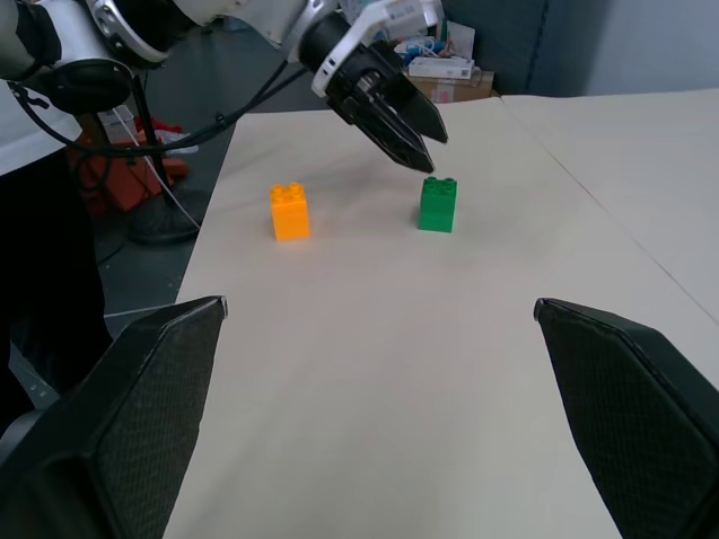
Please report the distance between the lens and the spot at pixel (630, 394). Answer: 6.9 centimeters.
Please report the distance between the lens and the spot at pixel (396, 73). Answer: 34.8 centimeters.
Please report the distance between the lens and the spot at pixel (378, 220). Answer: 41.4 centimeters.
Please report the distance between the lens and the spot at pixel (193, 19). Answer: 31.7 centimeters.
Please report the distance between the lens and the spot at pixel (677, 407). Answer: 6.1 centimeters.
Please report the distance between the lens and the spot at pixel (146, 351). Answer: 6.6 centimeters.
